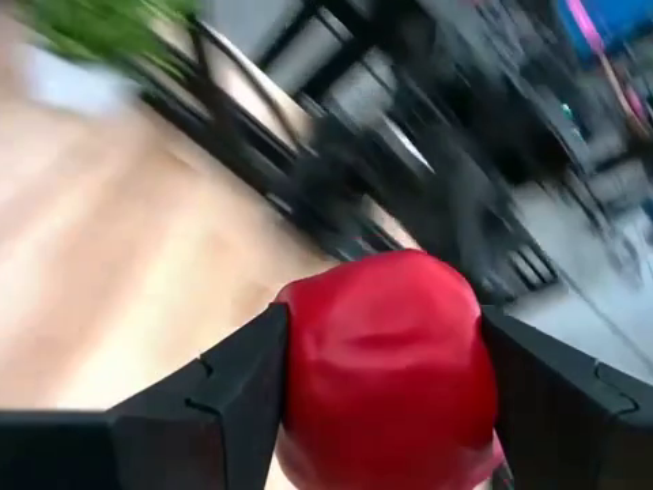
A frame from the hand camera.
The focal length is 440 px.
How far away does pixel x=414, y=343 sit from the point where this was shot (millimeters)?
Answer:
About 90mm
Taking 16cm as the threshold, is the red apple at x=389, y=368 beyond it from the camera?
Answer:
Nope
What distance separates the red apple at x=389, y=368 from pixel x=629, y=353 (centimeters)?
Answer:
About 483.9cm
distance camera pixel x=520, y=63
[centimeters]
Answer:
About 30.7cm
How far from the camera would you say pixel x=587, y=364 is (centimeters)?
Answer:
About 7.2cm
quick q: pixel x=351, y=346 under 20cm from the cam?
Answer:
Yep
